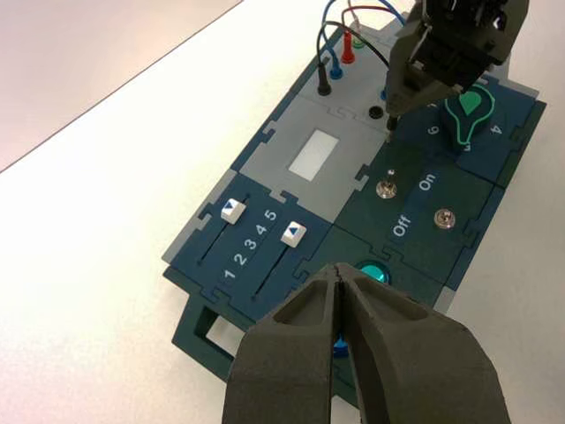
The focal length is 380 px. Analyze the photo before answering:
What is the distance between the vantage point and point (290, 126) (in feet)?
1.179

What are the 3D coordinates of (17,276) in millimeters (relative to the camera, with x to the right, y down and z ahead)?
(-280, 68, 425)

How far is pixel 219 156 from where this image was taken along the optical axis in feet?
1.461

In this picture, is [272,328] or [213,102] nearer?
[272,328]

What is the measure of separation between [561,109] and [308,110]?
301 mm

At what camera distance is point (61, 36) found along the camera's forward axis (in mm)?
534

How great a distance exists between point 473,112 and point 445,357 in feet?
0.970

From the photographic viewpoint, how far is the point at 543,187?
382mm

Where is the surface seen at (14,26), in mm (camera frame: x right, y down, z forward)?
(-366, -256, 551)

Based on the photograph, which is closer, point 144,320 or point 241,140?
point 144,320

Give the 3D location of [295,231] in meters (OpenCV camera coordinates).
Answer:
(0.011, 0.016, 0.303)

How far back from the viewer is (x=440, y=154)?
32.4 cm

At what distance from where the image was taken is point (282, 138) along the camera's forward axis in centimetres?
35.6

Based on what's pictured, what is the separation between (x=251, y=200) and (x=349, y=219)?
86 millimetres

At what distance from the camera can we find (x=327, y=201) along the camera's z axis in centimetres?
32.4

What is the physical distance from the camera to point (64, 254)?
0.426 meters

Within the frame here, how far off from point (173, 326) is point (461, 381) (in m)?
0.347

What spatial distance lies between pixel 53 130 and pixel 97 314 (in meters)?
0.243

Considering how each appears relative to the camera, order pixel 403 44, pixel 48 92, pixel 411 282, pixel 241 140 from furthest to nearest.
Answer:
1. pixel 48 92
2. pixel 241 140
3. pixel 411 282
4. pixel 403 44

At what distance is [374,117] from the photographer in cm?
34.7

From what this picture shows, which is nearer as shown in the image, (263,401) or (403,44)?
(263,401)

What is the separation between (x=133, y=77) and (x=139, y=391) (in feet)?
1.235

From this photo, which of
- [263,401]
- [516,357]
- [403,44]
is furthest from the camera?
[516,357]
